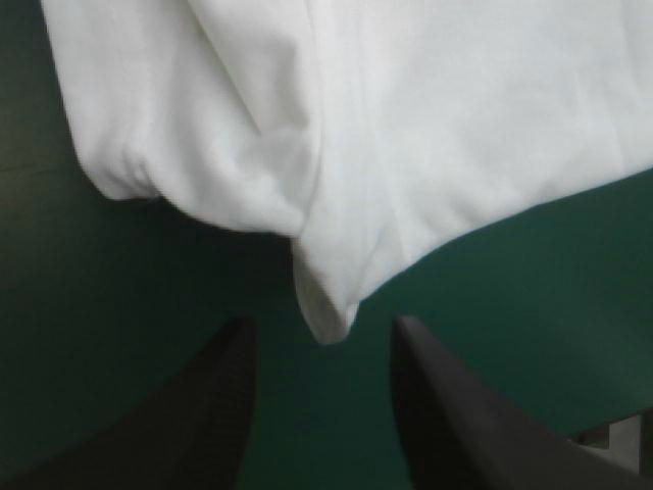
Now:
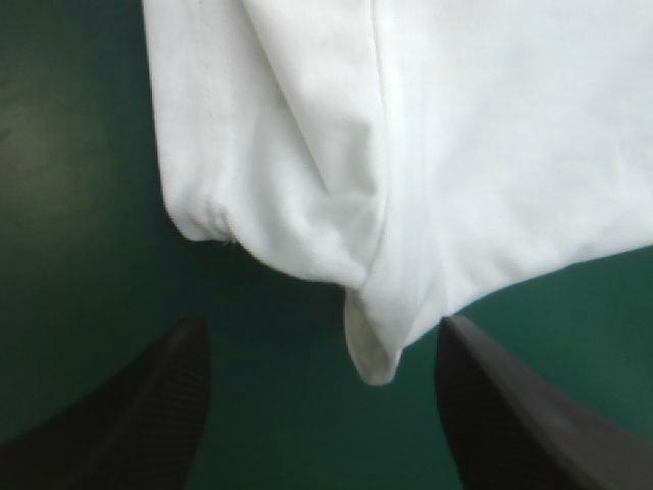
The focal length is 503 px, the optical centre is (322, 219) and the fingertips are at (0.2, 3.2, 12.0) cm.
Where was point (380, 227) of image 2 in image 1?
[316, 164]
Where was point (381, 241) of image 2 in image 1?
[318, 179]
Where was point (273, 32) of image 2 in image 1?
out of view
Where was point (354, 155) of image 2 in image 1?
[282, 83]
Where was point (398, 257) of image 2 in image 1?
[339, 197]
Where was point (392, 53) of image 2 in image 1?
out of view
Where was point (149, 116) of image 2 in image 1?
[48, 56]
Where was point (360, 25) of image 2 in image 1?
out of view
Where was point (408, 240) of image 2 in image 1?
[350, 178]
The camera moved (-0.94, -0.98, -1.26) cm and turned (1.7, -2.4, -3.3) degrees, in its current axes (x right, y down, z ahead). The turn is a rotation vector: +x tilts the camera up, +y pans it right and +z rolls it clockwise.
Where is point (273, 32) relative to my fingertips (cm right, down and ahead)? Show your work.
Match in image 1: out of view, so can't triangulate
Depth ≈ 13.6 cm
Right of the camera = (x - centre x) · depth / focal length = (273 - 322) · 13.6 / 503 = -1.3 cm
Down from the camera = (y - centre y) · depth / focal length = (32 - 219) · 13.6 / 503 = -5.1 cm
Offset = (right, down, depth) - fingertips = (-1.3, -5.1, 13.6) - (0.2, 3.2, 12.0) = (-1.5, -8.3, 1.6) cm
If I closed now, would that point be between the fingertips? no
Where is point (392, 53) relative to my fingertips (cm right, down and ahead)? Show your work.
Match in image 1: out of view, so can't triangulate
Depth ≈ 14.3 cm
Right of the camera = (x - centre x) · depth / focal length = (392 - 322) · 14.3 / 503 = 2.0 cm
Down from the camera = (y - centre y) · depth / focal length = (53 - 219) · 14.3 / 503 = -4.7 cm
Offset = (right, down, depth) - fingertips = (2.0, -4.7, 14.3) - (0.2, 3.2, 12.0) = (1.8, -7.9, 2.3) cm
If I closed now, would that point be between the fingertips? no
